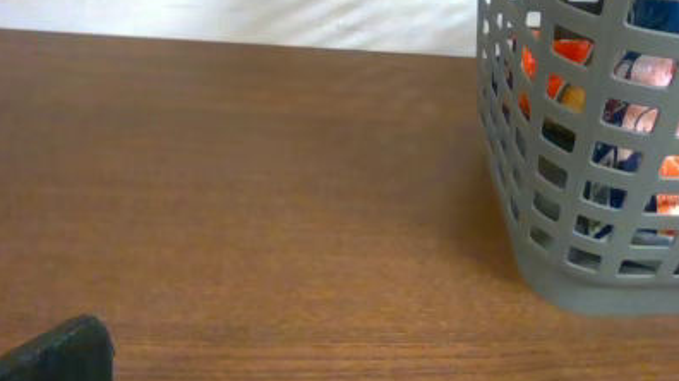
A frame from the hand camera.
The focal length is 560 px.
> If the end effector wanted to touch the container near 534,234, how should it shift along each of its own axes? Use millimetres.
63mm right / 110mm down / 191mm forward
